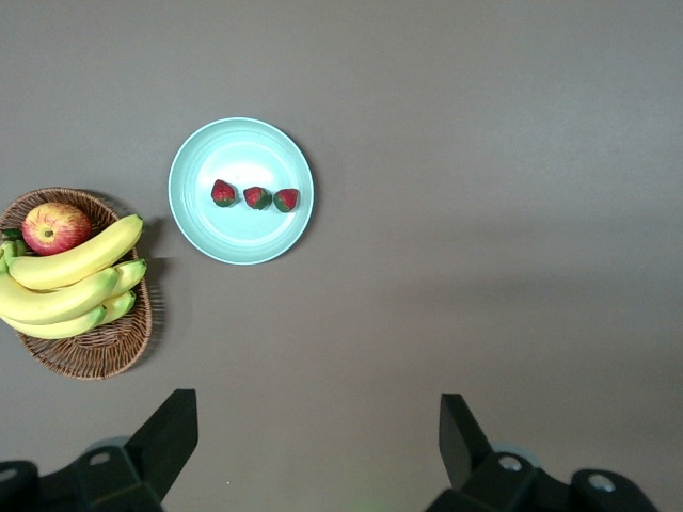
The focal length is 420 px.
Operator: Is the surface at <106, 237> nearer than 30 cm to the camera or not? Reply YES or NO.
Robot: NO
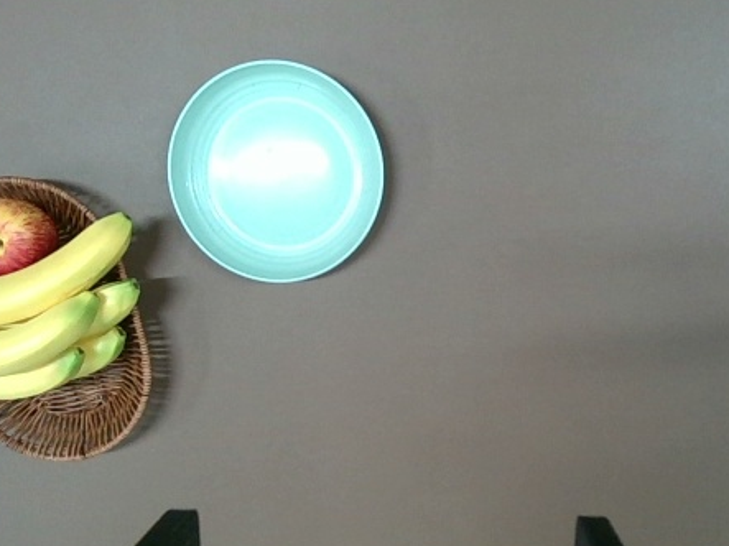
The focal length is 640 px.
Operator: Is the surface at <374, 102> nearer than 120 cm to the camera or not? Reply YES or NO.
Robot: YES
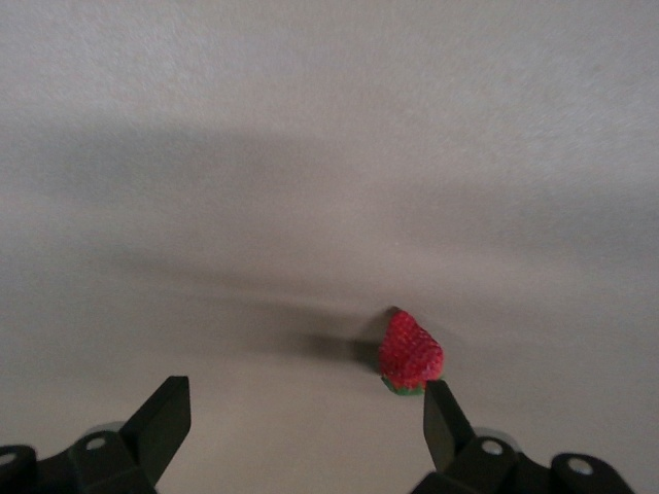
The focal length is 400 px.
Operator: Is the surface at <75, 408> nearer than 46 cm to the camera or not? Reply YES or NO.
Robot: YES
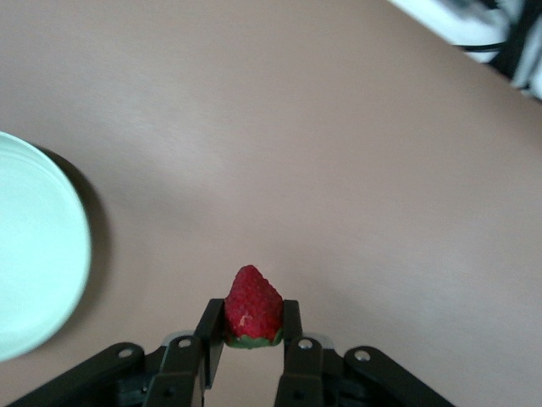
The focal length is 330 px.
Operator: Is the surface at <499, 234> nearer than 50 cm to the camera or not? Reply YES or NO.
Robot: YES
